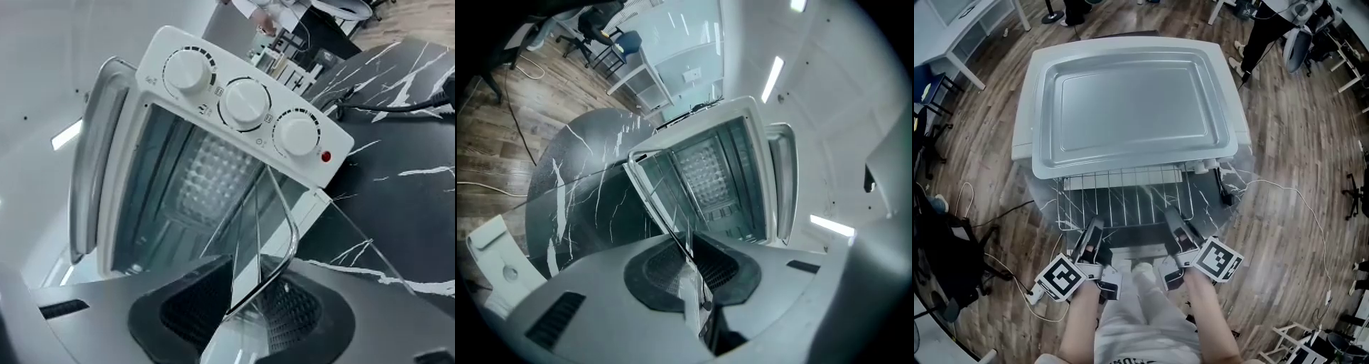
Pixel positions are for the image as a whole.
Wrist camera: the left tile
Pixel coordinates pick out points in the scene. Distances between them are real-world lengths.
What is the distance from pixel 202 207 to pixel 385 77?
19.40 inches

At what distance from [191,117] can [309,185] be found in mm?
154

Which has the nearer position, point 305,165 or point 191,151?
point 305,165

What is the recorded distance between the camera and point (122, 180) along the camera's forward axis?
0.629ft

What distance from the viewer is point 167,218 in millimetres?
462

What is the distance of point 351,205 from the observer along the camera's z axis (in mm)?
158

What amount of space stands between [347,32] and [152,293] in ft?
11.084

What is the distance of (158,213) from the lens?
445 millimetres

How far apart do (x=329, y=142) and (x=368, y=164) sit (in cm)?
5.7

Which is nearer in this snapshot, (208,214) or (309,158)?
(309,158)

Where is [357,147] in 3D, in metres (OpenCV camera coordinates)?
(0.170, -0.045, 0.180)

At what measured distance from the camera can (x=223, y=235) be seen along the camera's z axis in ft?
1.476

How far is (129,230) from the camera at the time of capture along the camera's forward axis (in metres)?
0.289

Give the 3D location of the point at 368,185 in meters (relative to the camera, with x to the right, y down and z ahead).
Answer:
(0.150, 0.006, 0.145)

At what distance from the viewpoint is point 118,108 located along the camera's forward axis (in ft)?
0.505

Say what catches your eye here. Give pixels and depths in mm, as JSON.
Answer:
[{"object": "red lamp", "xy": [327, 156], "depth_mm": 164}]

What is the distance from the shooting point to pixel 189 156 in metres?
0.422

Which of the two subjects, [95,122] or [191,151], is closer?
[95,122]
